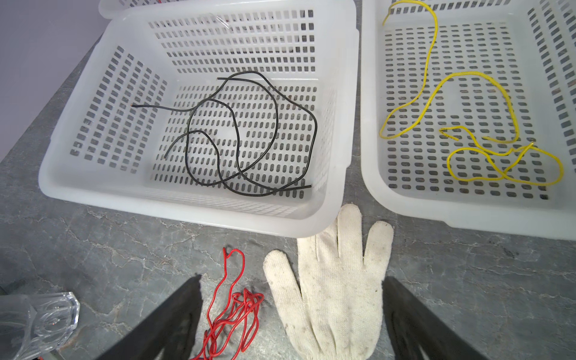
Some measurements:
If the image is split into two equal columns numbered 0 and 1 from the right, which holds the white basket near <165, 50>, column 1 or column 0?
column 1

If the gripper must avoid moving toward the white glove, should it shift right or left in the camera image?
left

